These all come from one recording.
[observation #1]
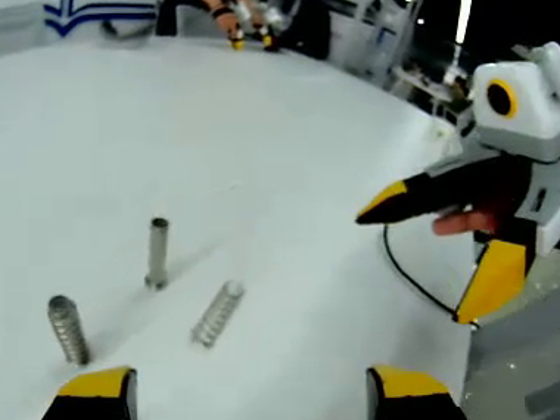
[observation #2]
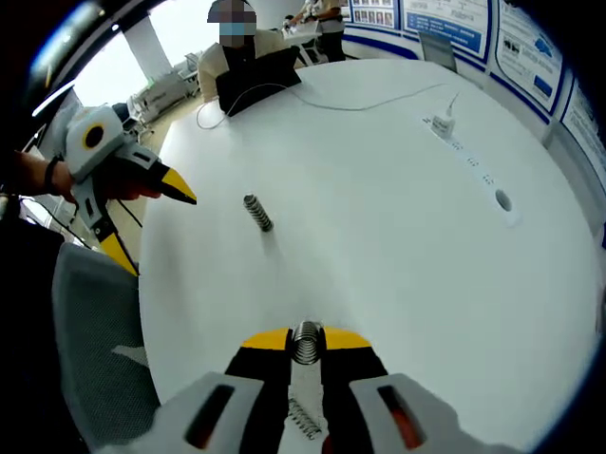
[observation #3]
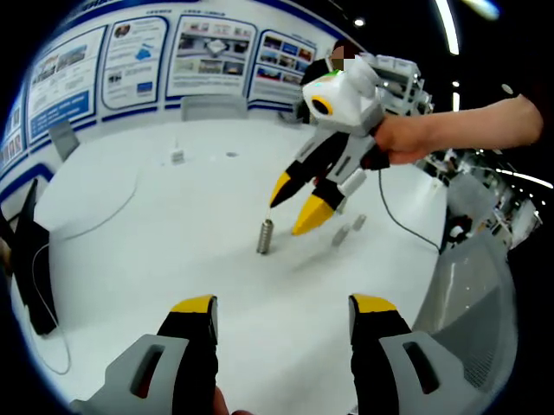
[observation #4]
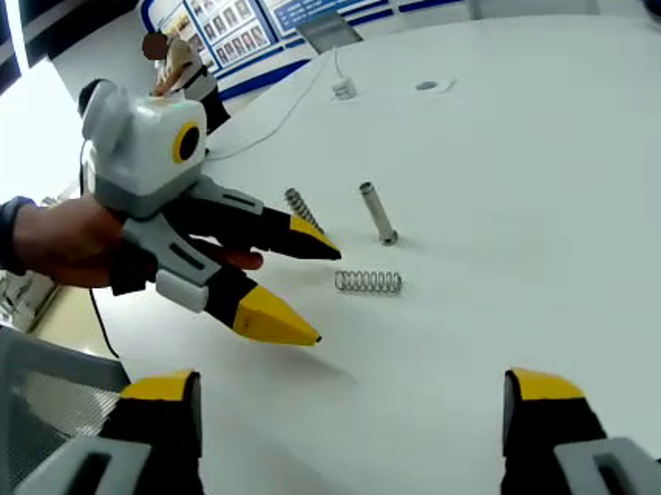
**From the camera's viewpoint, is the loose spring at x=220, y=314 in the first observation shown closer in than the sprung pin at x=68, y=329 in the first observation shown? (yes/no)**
no

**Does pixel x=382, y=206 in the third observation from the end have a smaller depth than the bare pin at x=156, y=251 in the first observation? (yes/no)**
no

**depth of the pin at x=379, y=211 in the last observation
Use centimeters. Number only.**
25.1

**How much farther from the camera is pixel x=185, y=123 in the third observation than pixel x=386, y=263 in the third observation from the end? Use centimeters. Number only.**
60.1

